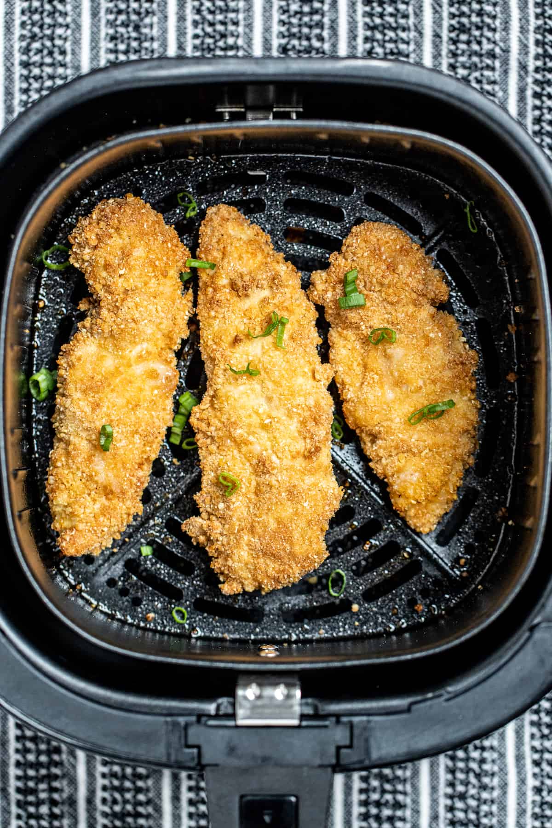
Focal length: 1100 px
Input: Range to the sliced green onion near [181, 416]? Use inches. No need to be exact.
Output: Close to 19 in.
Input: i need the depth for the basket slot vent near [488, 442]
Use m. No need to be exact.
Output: It's about 0.47 m away.
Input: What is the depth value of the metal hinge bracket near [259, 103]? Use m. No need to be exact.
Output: About 0.44 m.
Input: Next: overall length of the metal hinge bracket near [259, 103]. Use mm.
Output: About 34 mm, I think.
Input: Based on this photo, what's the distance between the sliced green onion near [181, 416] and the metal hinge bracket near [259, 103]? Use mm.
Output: About 133 mm apart.
